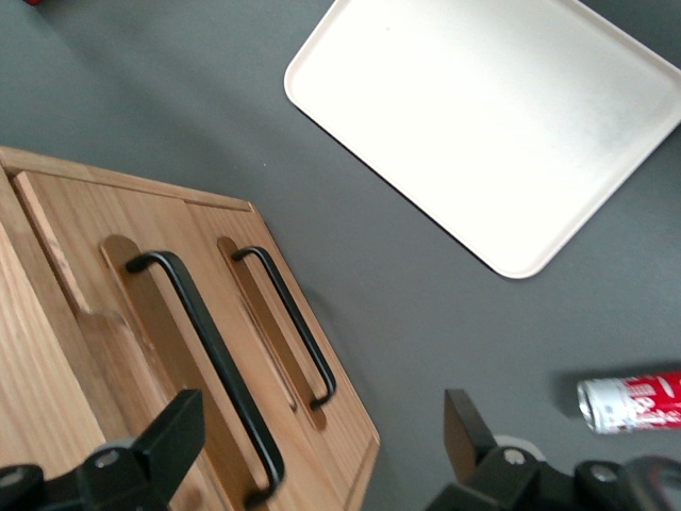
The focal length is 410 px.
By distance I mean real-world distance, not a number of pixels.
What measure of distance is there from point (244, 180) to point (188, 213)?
173 millimetres

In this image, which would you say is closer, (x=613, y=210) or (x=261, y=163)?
(x=613, y=210)

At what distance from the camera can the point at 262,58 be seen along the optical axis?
51.8 cm

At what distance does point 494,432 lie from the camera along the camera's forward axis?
1.583 feet

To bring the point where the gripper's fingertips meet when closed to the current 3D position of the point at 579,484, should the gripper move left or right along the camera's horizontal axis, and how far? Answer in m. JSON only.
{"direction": "right", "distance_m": 0.062}

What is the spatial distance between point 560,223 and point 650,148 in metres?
0.116

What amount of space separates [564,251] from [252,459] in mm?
382

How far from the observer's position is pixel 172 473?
11.7cm

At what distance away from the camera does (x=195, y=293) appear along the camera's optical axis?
0.262 metres

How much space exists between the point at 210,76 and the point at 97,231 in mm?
361

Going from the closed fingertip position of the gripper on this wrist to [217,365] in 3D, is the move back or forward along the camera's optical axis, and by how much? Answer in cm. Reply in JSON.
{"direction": "forward", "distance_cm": 9.6}

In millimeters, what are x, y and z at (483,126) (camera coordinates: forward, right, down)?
(462, 156, -147)

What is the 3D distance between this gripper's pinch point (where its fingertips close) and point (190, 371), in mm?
136

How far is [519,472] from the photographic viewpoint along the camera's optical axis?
9.0 centimetres

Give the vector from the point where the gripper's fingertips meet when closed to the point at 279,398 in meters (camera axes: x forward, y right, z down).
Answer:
(0.194, -0.047, 0.068)

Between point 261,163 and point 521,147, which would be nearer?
point 521,147

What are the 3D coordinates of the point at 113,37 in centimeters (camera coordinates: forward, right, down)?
(56.4, -32.3, -30.4)

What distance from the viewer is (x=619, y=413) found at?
16.11 inches

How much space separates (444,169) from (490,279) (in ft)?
0.450

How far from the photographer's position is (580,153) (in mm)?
441

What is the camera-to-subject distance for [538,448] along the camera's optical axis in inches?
18.54

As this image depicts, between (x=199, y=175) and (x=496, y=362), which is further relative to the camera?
(x=199, y=175)

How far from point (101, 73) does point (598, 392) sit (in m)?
0.740

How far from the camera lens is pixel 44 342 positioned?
0.645ft

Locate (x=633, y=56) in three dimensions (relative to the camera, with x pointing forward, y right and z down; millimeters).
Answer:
(424, 301, -208)
